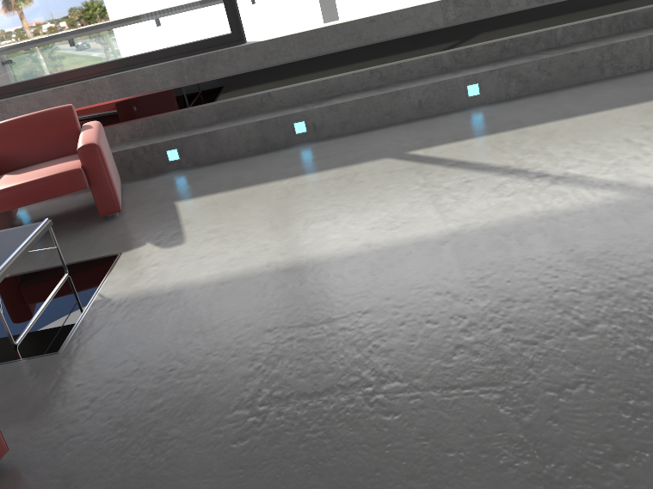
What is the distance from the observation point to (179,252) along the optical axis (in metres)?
5.33

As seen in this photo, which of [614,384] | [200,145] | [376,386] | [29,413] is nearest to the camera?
[614,384]

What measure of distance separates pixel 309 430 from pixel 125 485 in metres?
0.77

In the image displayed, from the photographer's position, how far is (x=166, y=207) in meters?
6.35

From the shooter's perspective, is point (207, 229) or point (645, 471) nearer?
point (645, 471)

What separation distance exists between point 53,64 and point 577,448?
6.57m

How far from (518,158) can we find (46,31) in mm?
4791

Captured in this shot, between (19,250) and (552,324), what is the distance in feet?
10.6

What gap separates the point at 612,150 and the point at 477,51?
7.96 ft

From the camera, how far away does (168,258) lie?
5273 mm

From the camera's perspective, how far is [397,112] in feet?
23.6

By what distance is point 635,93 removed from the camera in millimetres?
6423

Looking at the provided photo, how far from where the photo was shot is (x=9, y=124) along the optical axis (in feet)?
22.1

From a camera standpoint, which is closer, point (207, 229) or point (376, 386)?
point (376, 386)

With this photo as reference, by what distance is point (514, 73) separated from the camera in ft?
23.1

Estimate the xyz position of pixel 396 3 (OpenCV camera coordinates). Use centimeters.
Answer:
(87, -302, 951)

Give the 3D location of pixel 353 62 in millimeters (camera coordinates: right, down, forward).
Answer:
(258, -1770, 7385)

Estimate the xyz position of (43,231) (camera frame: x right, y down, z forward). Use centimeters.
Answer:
(-190, -9, 509)

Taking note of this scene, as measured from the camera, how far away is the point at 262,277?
4.64 m

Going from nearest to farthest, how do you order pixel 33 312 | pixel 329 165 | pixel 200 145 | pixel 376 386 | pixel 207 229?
1. pixel 376 386
2. pixel 33 312
3. pixel 207 229
4. pixel 329 165
5. pixel 200 145

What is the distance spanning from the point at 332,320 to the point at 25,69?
523 centimetres

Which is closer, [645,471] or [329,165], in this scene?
[645,471]

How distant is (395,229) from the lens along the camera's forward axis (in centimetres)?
486
